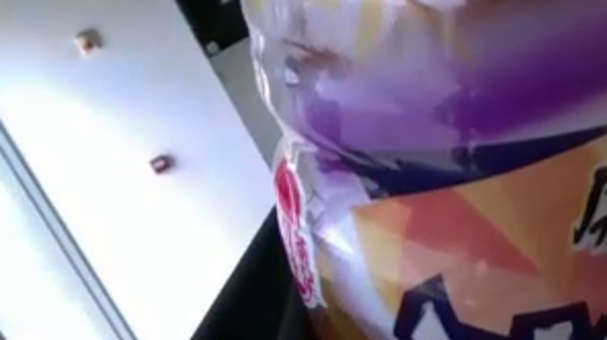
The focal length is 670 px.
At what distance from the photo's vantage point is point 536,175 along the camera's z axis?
0.190ft

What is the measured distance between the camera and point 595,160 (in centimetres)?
5.7

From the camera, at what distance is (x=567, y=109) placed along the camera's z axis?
0.055 meters

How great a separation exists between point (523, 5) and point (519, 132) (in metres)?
0.011

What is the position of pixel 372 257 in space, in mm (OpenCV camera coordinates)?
(7, 9, 69)

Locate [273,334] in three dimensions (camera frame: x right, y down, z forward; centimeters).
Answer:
(-0.4, 2.2, 9.0)

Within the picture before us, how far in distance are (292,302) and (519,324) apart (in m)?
0.037

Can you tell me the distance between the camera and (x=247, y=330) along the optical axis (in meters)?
0.090

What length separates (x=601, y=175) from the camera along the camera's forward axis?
0.189 feet

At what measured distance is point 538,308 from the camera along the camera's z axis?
0.209 feet

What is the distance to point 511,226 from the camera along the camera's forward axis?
0.061 m

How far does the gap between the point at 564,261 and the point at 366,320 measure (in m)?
0.023

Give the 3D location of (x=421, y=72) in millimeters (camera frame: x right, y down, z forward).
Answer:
(10, -9, 59)

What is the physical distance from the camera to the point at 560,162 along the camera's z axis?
5.7 centimetres

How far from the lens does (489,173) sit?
59 millimetres
